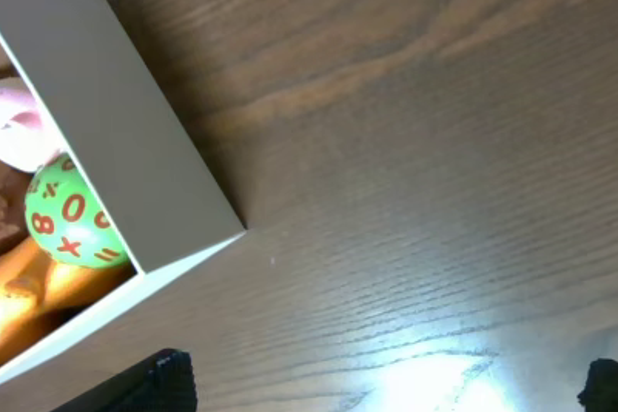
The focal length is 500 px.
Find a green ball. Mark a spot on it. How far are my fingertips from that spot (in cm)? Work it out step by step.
Where the fingertips would meet: pixel (384, 394), depth ≈ 9.5 cm
Green ball: pixel (70, 227), depth ≈ 25.5 cm
Ahead = object depth − fingertip depth = 25.5 − 9.5 = 16.0 cm
Right of the fingertips ≈ -16.2 cm
Down from the fingertips ≈ -2.6 cm
Straight-line distance = √(ahead² + right² + down²) = √(16.0² + (-16.2)² + (-2.6)²) = 22.9 cm
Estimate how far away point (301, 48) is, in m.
0.303
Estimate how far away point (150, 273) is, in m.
0.237
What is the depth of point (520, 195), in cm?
28.9
